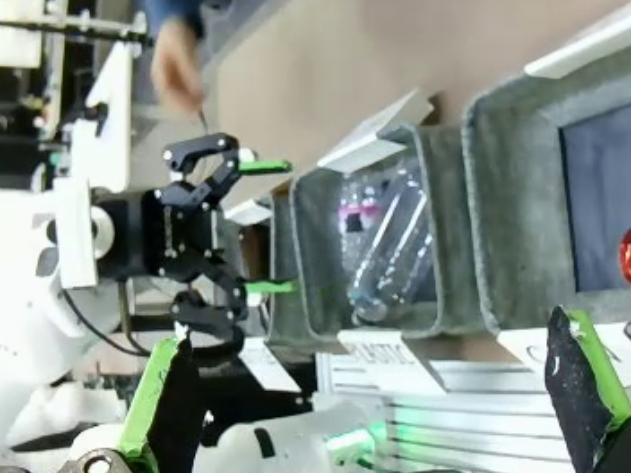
Operator: What's the depth of the surface at (447, 115) in this frame?
(a) 2578 mm
(b) 1390 mm
(c) 749 mm
Robot: c
Operator: Of the basket at (499, 158) and the surface at (352, 468), which is a longer way from the camera?
(a) the basket at (499, 158)
(b) the surface at (352, 468)
Robot: b
Operator: Based on this photo, what's the distance between the basket at (499, 158) and the surface at (104, 378)?
(a) 1188 mm
(b) 461 mm
(c) 1907 mm
(d) 740 mm
Robot: c
